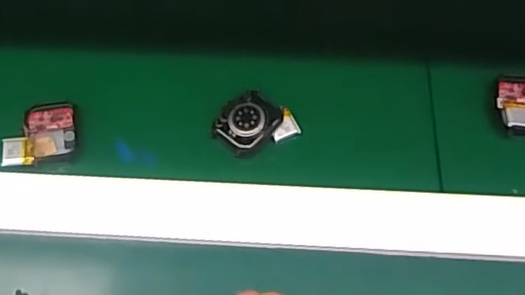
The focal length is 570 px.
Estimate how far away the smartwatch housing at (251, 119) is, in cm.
38.9
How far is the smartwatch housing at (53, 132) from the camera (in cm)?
39.1
